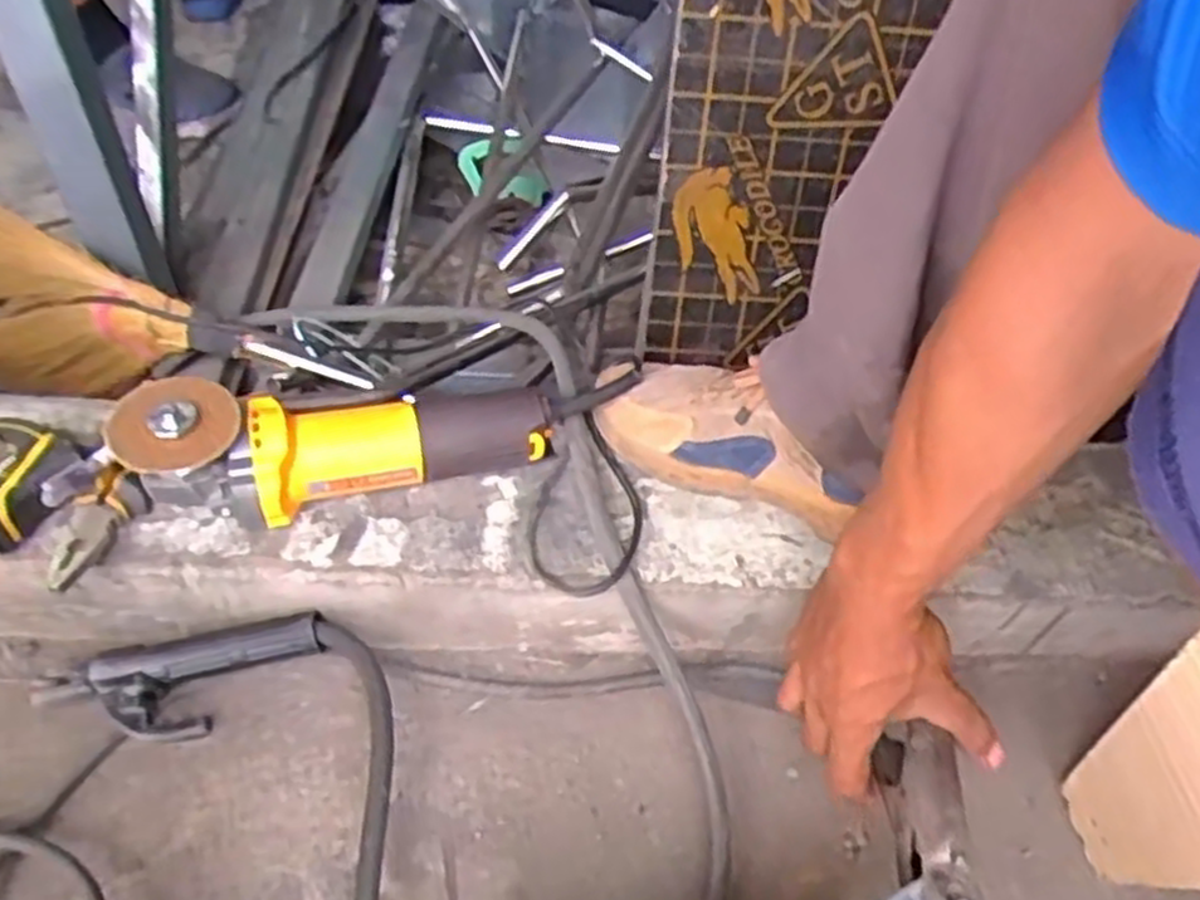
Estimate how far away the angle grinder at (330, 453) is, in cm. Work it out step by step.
Endpoints: (105, 436), (550, 450)
Physical size ≈ 29.9 cm
Size in pixels = sqrt((550 - 105)^2 + (450 - 436)^2) = 445 px
Focal length ≈ 950 px
Distance from the camera = focal length * physical size / size in pixels = 950 * 29.9 / 445 = 63.8 cm
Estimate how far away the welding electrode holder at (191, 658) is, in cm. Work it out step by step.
Endpoints: (33, 705), (323, 648)
Physical size ≈ 19.9 cm
Size in pixels = sqrt((323 - 33)^2 + (705 - 648)^2) = 296 px
Distance from the camera = focal length * physical size / size in pixels = 950 * 19.9 / 296 = 63.9 cm
